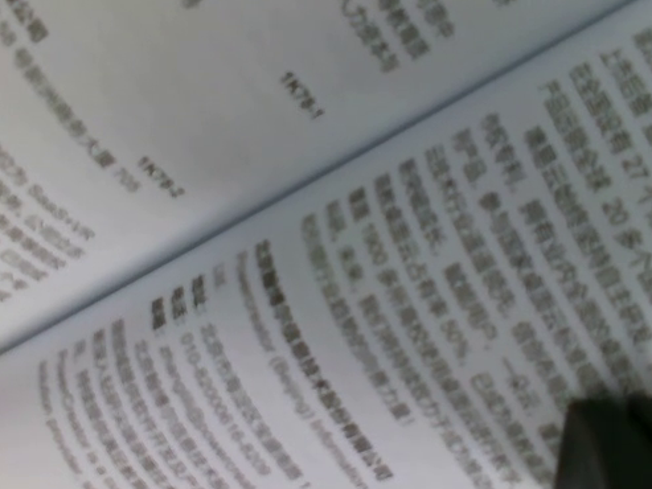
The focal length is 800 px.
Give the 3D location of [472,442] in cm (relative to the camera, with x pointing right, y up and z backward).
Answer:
(2.2, -3.0, -12.2)

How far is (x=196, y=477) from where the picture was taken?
133 mm

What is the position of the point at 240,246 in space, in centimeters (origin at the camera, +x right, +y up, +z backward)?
(-1.4, 0.0, -13.4)

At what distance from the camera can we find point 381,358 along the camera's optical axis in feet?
0.402

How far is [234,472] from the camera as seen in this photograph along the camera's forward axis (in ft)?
0.429

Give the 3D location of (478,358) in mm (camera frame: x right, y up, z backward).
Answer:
(23, -17, -120)

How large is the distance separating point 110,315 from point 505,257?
0.070m

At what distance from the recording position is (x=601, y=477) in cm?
9.7

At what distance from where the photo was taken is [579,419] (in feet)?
0.372

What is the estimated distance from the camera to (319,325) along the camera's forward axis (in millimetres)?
125

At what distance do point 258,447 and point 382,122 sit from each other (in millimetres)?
56

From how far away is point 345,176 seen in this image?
0.429 feet

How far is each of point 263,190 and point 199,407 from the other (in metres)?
0.038

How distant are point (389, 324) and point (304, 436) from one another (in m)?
0.023

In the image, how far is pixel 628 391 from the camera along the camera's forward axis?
115 millimetres

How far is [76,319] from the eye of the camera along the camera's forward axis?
0.485 feet

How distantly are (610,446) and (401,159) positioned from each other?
5.2 cm
